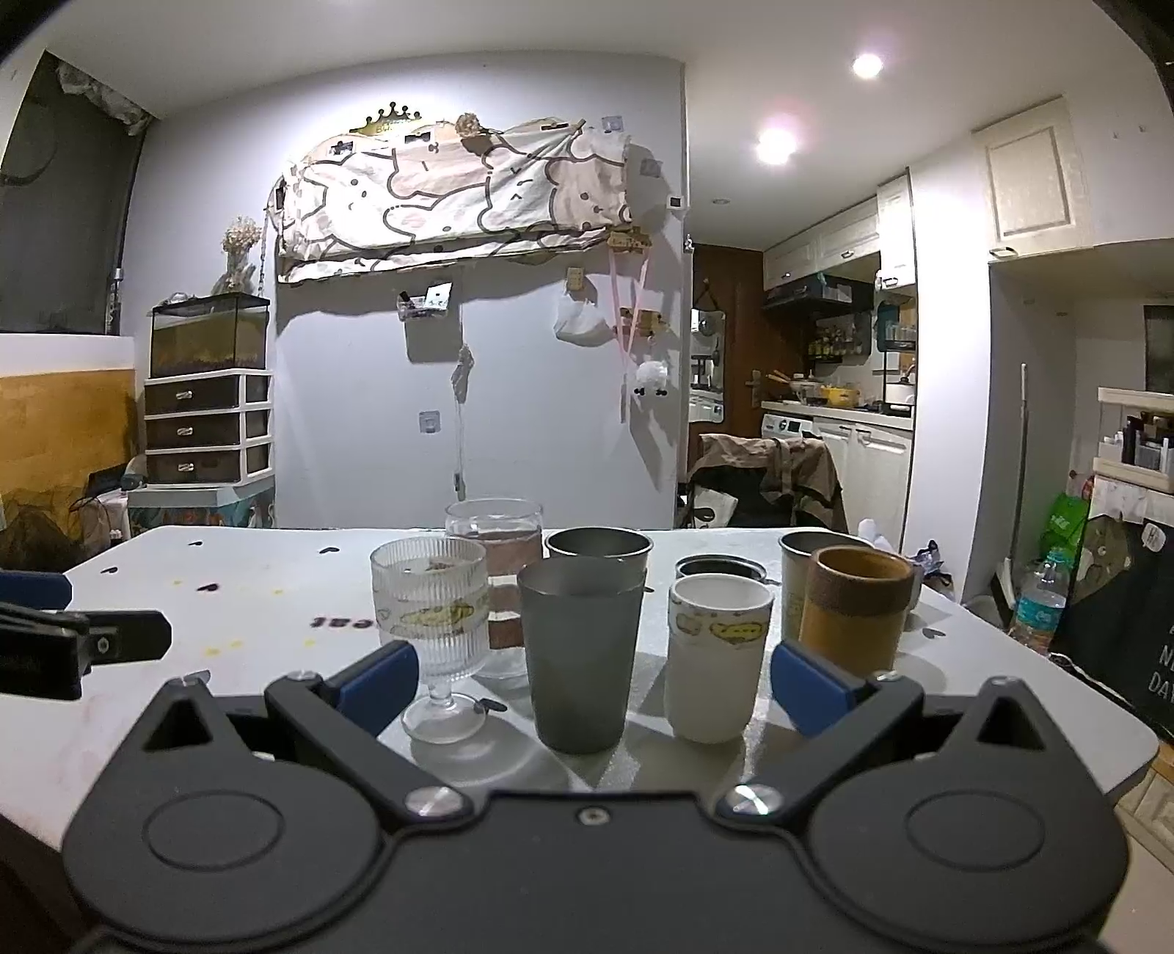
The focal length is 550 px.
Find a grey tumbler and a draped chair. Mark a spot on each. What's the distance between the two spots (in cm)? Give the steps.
Grey tumbler: pixel (582, 654), depth ≈ 29.9 cm
Draped chair: pixel (771, 470), depth ≈ 143.6 cm
Offset across the image ≈ 51.3 cm
Depth offset = 143.6 - 29.9 = 113.7 cm
Total distance = sqrt(offset across the image^2 + depth offset^2) = sqrt(51.3^2 + 113.7^2) = 124.7 cm
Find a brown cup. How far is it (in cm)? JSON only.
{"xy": [855, 624], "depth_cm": 29.8}
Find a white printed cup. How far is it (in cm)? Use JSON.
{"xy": [716, 654], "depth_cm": 30.3}
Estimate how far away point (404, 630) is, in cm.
29.5
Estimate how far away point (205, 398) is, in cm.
107.7
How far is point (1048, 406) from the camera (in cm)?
144.1
